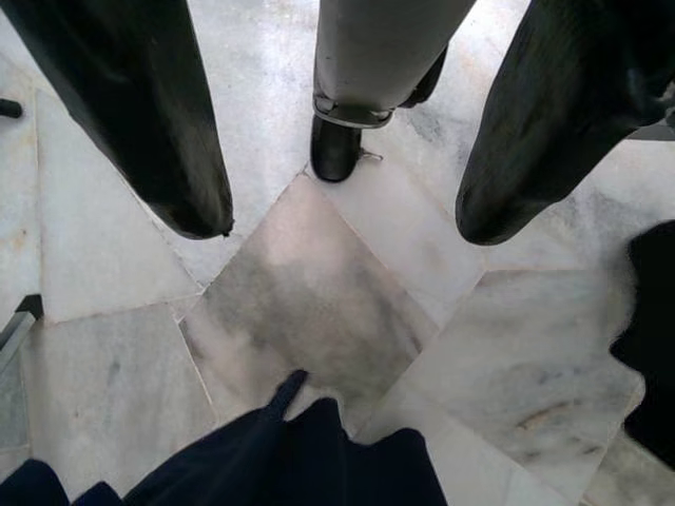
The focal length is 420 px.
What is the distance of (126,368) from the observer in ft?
2.04

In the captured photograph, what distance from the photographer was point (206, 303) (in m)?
0.62

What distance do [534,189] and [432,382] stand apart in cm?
60.6

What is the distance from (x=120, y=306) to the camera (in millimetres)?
619

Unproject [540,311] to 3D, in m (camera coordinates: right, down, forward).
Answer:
(0.311, 0.076, 0.640)

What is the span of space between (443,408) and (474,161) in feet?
1.99

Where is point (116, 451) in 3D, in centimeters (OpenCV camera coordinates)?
(-32.9, 28.4, 62.7)

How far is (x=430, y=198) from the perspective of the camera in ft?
2.05

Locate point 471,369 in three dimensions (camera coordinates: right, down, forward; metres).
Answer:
(0.206, 0.164, 0.639)

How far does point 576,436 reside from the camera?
25.67 inches

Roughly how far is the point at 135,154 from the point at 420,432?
25.19 inches

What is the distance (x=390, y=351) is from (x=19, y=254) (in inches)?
22.37

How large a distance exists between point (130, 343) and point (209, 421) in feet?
0.54

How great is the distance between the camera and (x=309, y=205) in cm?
61.9

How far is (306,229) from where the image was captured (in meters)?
0.62

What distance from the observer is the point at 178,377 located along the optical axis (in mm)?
624

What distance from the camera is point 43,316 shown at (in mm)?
621

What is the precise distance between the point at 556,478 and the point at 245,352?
520 mm
